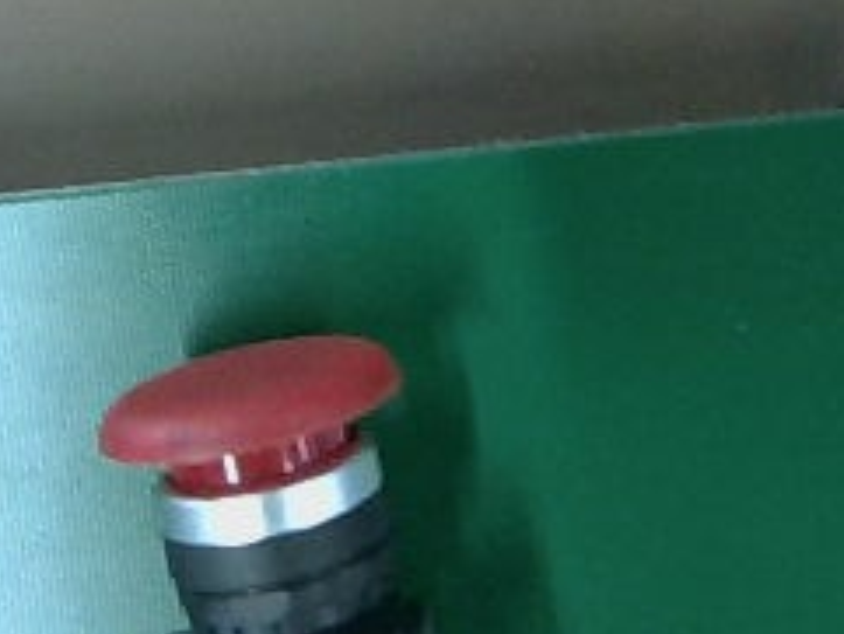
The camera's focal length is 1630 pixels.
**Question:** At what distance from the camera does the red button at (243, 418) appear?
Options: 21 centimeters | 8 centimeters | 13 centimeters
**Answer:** 21 centimeters

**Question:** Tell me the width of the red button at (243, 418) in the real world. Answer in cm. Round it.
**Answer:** 2 centimeters

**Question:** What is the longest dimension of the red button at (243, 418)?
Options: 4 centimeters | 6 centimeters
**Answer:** 4 centimeters

